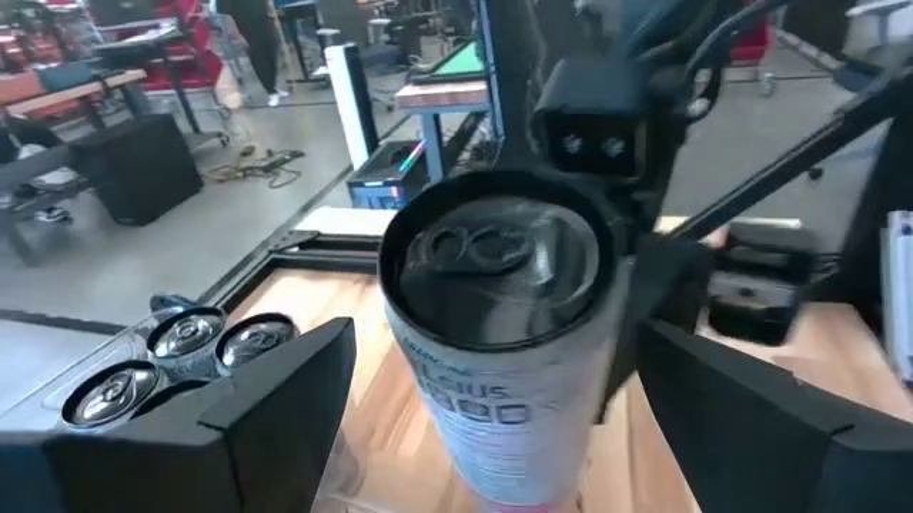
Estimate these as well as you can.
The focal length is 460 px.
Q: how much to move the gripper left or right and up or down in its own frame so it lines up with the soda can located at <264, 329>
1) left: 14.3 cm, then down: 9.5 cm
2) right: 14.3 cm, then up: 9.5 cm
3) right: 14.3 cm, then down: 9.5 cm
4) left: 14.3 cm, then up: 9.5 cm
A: 1
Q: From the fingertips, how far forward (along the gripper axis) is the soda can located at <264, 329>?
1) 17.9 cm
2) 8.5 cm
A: 1
